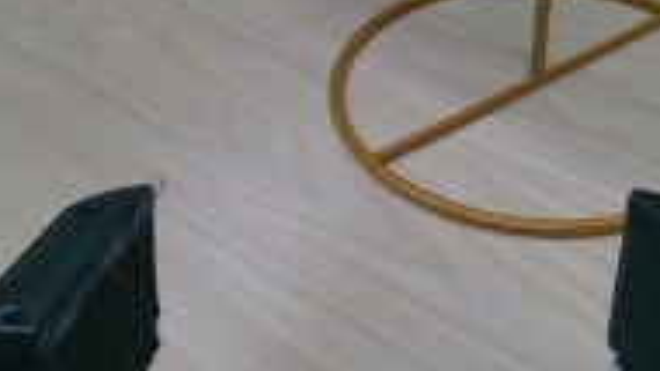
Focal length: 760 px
I want to know how far the spot at (x=269, y=369) is from the camera. (Unit: centimeters) Answer: 21.6 cm
Estimate how far from the lens the spot at (x=373, y=130) is. (Unit: centimeters) Answer: 28.7 cm
I want to know how far the spot at (x=189, y=119) is from the camera. (Unit: centimeters) Answer: 30.1 cm
Between the spot at (x=408, y=282) and the spot at (x=244, y=178), what's closest to the camera? Answer: the spot at (x=408, y=282)
I need the actual distance from the spot at (x=373, y=130) to the spot at (x=269, y=369), not the on-screen one. (Unit: centimeters) Answer: 10.8 cm
Depth to the spot at (x=196, y=282), please. (Unit: centimeters) Answer: 24.0 cm
What's the camera depth reading for the spot at (x=588, y=178) in centimeters? Answer: 26.1 cm
